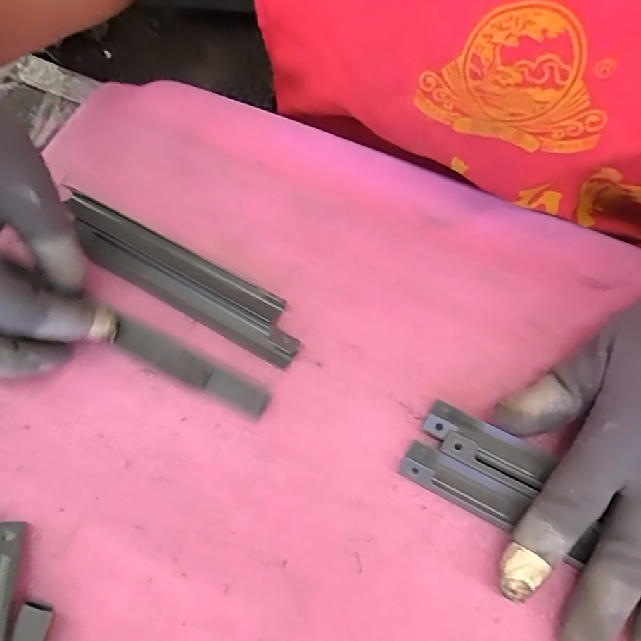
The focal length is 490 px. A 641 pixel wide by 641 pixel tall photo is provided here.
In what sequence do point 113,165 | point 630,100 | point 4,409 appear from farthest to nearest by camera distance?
point 113,165 > point 4,409 > point 630,100

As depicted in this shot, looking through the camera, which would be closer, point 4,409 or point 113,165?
point 4,409

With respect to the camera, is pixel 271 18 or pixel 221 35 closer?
pixel 271 18

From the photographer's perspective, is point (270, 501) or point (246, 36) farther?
point (246, 36)

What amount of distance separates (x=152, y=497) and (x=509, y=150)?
23.1 cm

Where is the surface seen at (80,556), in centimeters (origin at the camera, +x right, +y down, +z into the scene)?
(-11.0, 10.9, 22.0)

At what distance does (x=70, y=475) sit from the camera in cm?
23.4

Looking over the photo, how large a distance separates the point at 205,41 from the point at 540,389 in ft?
4.409

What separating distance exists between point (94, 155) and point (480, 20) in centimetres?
22.8

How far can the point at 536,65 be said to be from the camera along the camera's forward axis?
0.199 m

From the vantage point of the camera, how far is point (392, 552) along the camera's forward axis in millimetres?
213

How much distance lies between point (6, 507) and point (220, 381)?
11.5 cm

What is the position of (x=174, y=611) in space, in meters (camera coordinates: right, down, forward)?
(-0.064, 0.129, 0.209)

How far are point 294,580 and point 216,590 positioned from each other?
1.39 inches

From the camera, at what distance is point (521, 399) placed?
0.217 metres

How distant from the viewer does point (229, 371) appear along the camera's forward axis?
25.0 centimetres

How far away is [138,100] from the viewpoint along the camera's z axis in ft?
1.062

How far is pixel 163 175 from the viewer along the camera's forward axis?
29.6 cm

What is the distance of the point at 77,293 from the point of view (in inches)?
10.02

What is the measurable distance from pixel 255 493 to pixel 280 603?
0.157 feet

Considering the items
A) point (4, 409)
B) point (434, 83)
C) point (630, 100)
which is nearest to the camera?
point (630, 100)

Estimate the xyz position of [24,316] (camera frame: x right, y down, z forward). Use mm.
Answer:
(-129, -1, 216)

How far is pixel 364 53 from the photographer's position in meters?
0.236
